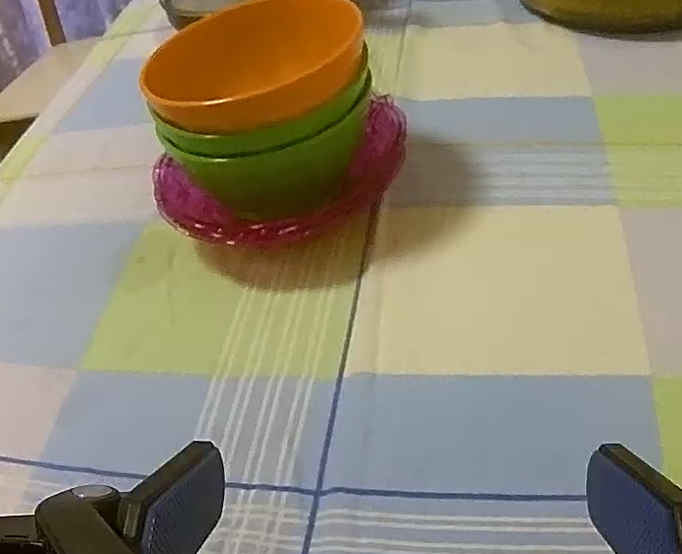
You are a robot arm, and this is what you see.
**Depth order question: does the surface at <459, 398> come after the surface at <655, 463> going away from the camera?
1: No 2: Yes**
2

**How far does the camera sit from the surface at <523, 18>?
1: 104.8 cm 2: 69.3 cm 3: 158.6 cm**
2

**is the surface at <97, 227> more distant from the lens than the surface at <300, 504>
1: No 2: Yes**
2

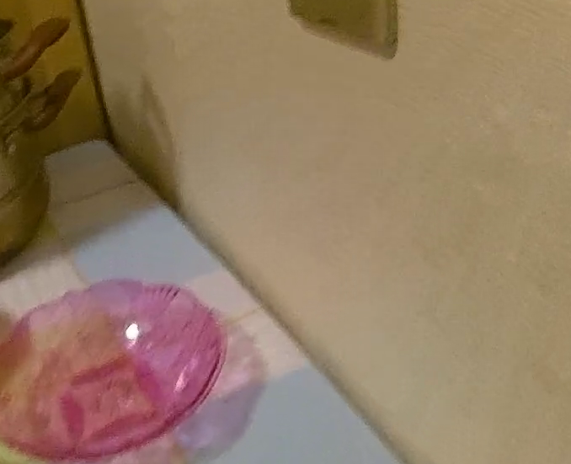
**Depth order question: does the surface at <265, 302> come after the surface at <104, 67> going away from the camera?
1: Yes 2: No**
2

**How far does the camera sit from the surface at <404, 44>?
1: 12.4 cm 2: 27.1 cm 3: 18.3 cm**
2

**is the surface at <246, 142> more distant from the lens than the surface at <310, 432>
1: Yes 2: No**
1

